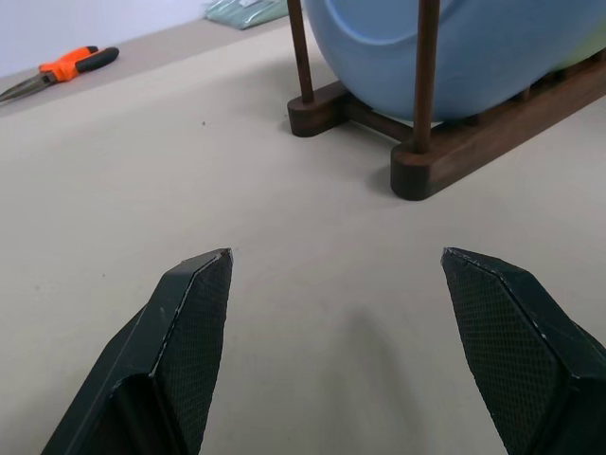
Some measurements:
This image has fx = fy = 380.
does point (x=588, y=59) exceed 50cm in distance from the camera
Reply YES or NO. NO
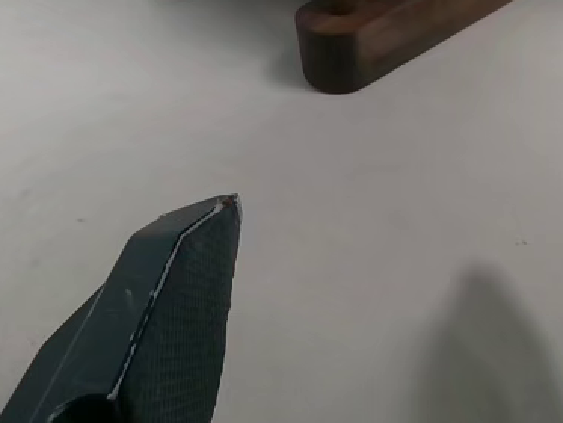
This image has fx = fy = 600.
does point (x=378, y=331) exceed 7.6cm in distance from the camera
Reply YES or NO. YES
